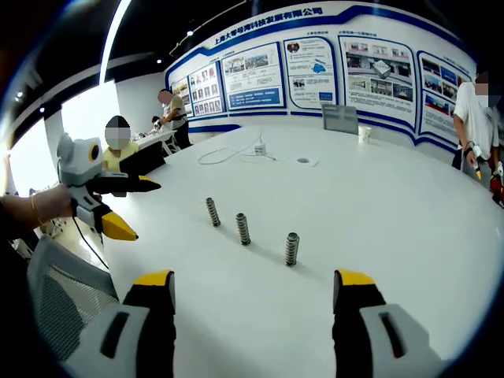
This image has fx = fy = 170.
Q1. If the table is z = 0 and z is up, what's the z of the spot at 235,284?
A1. 0.0 cm

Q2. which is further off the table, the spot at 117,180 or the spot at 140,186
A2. the spot at 117,180

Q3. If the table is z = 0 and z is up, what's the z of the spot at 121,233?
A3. 11.5 cm

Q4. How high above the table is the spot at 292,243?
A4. 5.1 cm

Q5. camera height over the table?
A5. 20.4 cm

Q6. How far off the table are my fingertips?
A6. 8.5 cm

